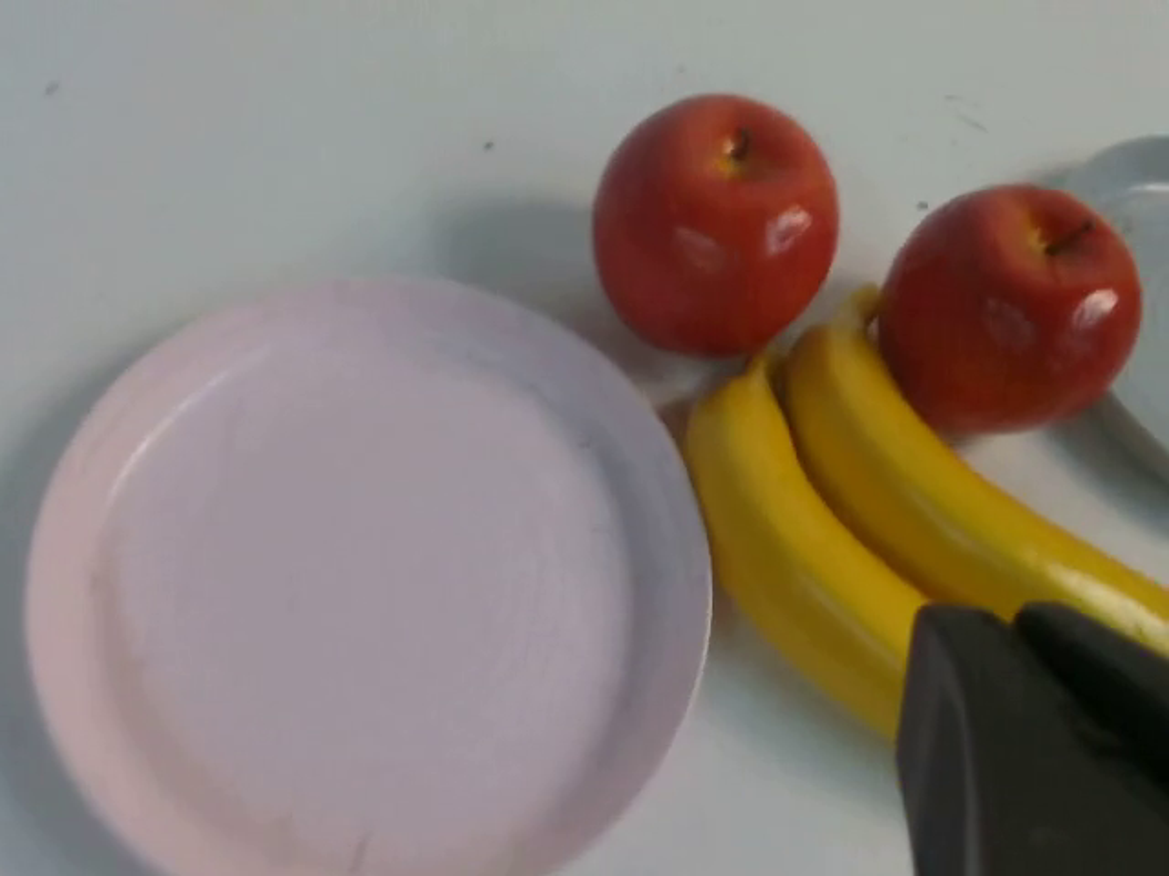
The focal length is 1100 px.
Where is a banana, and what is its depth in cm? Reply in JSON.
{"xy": [806, 583], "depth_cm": 30.9}
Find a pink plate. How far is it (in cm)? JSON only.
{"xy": [371, 564], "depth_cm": 32.4}
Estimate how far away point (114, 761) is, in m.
0.279
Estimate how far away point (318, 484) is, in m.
0.333
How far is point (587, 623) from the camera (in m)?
0.327
